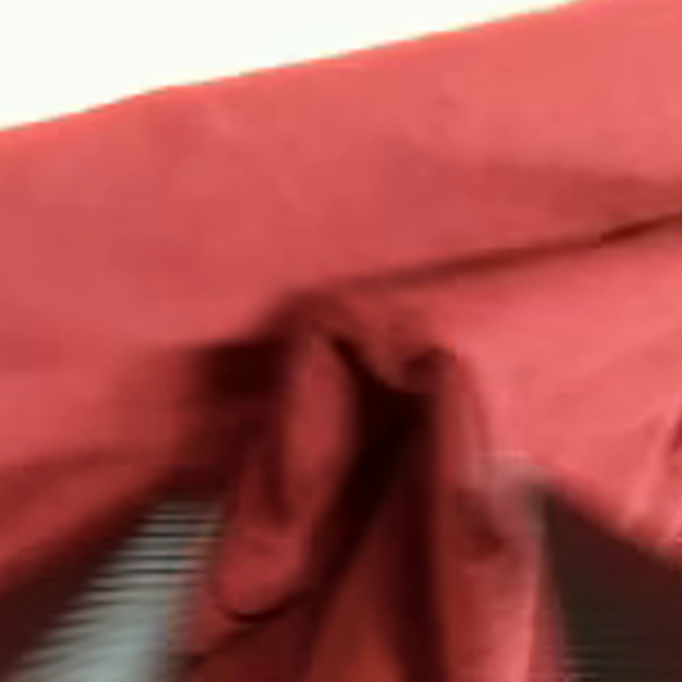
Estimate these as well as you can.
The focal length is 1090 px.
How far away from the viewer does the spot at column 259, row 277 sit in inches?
7.0 in.
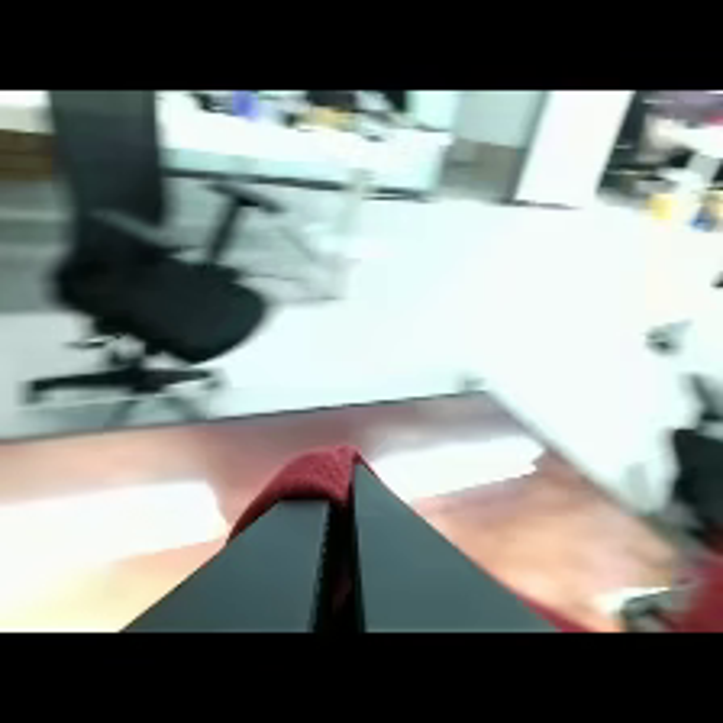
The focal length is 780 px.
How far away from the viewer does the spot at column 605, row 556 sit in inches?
44.8 in.
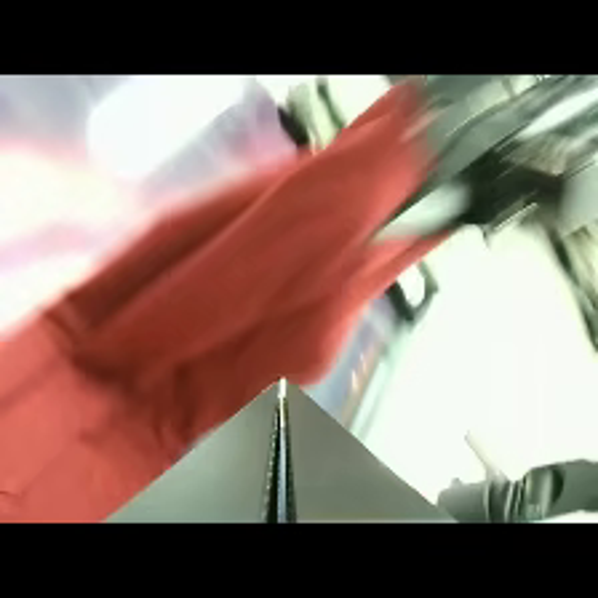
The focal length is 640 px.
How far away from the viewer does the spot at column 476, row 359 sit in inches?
39.2 in.
